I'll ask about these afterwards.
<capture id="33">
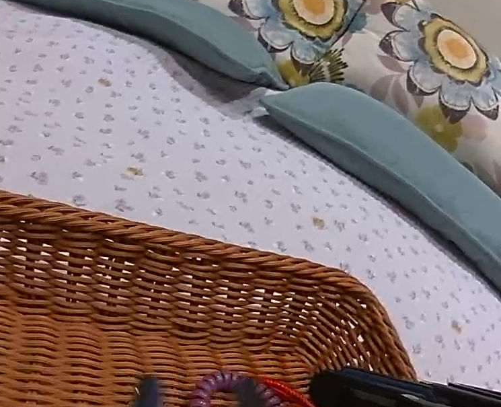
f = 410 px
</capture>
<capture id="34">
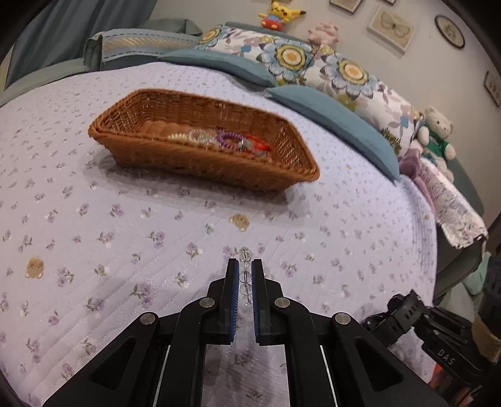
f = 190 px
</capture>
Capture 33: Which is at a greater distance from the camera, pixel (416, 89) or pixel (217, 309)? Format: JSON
{"estimate": "pixel (416, 89)"}
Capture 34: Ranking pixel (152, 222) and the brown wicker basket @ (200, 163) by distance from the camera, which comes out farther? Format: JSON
{"estimate": "brown wicker basket @ (200, 163)"}
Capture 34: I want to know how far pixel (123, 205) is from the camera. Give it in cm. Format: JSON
{"estimate_cm": 16.4}
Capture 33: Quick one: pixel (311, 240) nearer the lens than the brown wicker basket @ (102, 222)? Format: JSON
{"estimate": false}
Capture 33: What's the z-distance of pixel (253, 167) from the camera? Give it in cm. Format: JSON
{"estimate_cm": 53.7}
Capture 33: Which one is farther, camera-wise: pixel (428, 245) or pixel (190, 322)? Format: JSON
{"estimate": "pixel (428, 245)"}
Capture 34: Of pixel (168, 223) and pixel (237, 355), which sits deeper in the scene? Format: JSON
{"estimate": "pixel (168, 223)"}
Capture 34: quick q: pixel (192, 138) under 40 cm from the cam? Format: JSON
{"estimate": true}
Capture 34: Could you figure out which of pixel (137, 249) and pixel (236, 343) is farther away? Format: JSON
{"estimate": "pixel (137, 249)"}
